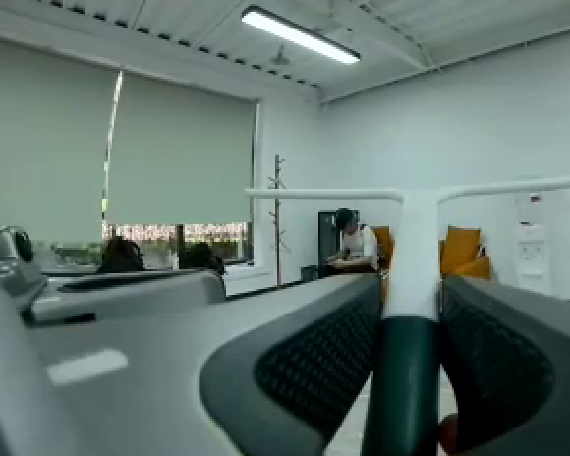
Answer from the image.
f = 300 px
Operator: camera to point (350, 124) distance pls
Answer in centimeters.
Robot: 362
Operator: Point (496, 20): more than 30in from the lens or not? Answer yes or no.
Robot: Yes
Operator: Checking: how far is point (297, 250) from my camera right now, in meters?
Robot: 3.94
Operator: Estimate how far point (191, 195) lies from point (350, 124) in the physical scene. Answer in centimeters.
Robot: 208
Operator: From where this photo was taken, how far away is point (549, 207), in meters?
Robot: 1.83
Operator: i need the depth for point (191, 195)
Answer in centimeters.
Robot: 344
